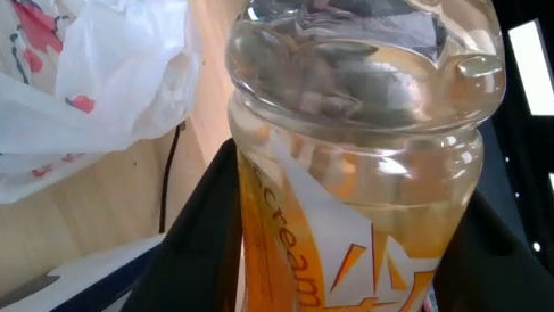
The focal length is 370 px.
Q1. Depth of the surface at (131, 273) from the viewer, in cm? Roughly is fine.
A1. 17 centimetres.

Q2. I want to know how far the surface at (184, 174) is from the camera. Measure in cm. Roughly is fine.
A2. 43 centimetres.

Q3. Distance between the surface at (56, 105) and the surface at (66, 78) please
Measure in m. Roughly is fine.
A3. 0.10 metres.

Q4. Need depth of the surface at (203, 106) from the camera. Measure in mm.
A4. 507 millimetres.

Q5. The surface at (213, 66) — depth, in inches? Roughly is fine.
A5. 20 inches.

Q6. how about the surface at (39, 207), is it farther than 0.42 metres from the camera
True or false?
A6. False.

